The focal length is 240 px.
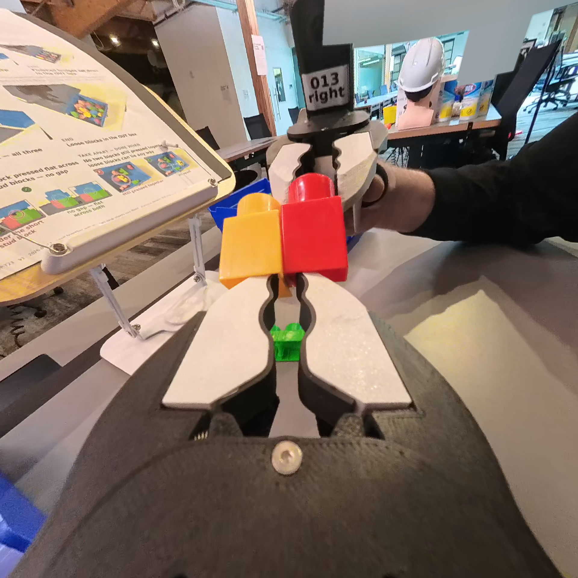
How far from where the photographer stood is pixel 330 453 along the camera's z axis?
0.163 ft

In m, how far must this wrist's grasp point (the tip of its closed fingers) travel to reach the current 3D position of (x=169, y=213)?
0.216

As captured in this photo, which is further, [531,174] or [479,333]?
[531,174]

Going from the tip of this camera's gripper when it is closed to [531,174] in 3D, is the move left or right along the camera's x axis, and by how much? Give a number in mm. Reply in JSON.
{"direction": "right", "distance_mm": 322}

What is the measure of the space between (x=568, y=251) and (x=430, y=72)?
139.0cm

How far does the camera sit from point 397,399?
0.209 ft

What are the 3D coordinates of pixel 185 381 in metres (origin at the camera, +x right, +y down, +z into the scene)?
(-0.029, 0.026, 0.068)

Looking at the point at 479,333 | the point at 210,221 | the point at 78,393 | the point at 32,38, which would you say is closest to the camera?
the point at 479,333

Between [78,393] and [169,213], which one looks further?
[78,393]

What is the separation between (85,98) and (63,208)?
18.0cm

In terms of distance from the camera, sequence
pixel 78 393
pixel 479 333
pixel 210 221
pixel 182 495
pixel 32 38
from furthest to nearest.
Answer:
pixel 210 221
pixel 32 38
pixel 78 393
pixel 479 333
pixel 182 495

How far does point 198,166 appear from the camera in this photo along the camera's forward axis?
0.354 m

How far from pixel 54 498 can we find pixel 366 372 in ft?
1.047

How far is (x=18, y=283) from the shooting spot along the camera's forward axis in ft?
0.656

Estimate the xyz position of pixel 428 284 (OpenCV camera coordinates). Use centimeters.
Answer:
(20.2, -0.6, 35.0)

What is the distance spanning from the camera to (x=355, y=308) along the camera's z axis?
0.095 meters

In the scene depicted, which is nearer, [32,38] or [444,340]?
[444,340]

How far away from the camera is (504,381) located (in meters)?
0.228

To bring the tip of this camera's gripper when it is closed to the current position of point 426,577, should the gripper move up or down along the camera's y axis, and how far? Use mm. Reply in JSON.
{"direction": "down", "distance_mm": 53}

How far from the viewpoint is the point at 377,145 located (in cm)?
16.6

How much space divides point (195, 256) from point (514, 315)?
1.469ft

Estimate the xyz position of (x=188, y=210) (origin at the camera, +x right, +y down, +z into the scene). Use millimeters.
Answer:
(-129, -101, 312)

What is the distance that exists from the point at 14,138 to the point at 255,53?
4.677 meters

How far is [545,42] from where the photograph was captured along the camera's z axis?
1.450 m

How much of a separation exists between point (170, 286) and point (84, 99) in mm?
293

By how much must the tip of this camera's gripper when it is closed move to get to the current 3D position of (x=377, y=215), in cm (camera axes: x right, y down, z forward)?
(10.9, -8.0, 15.4)

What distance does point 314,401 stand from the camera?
7.2 centimetres
